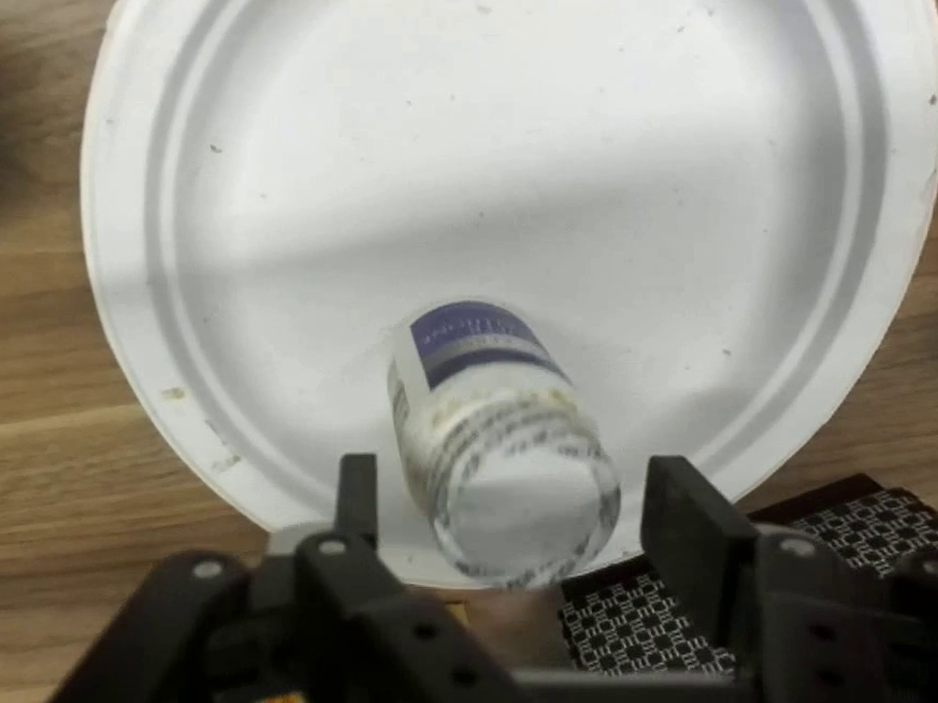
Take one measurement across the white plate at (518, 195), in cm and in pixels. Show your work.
Physical size: about 21.7 cm
Edges: (94, 294), (904, 294)
Apparent size = 904 - 94 = 810 px
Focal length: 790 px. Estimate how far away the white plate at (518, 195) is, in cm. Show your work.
Depth = focal length * physical size / apparent size = 790 * 21.7 / 810 = 21.2 cm
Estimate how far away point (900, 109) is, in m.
0.192
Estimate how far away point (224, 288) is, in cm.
22.4
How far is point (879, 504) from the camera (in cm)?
24.5
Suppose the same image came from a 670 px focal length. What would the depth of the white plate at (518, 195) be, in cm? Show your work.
Depth = focal length * physical size / apparent size = 670 * 21.7 / 810 = 17.9 cm
